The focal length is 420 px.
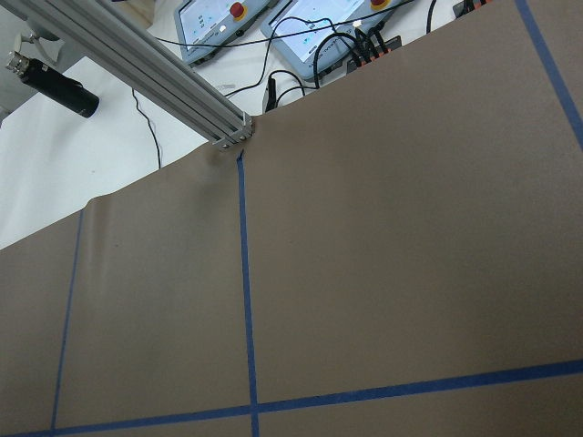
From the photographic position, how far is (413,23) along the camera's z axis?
66.4cm

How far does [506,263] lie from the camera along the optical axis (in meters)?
0.389

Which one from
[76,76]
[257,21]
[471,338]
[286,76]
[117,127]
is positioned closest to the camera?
[471,338]

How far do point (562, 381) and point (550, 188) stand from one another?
6.65 inches

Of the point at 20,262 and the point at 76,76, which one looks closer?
the point at 20,262

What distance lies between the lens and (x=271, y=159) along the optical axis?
0.595 m

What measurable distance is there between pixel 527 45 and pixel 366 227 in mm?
257

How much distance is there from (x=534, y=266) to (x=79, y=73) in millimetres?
1382

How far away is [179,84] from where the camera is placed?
52.4 centimetres

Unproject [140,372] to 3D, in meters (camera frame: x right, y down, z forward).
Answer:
(-0.216, 0.222, 0.599)

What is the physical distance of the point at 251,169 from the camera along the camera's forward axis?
0.610 metres

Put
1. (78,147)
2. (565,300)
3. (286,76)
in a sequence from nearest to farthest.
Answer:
(565,300), (286,76), (78,147)

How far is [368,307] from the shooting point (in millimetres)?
447

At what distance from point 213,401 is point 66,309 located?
0.389 m

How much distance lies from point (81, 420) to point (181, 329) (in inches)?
9.06

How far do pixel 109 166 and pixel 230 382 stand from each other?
0.722 metres

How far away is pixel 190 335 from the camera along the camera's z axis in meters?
0.570

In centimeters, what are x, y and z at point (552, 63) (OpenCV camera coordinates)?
(26.4, -15.7, 42.6)

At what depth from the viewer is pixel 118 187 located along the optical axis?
981 millimetres

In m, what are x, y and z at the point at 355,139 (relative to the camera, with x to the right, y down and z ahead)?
(0.079, -0.097, 0.528)

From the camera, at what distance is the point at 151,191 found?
2.377 feet

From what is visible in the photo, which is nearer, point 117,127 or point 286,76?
point 286,76

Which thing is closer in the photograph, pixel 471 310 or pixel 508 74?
pixel 471 310
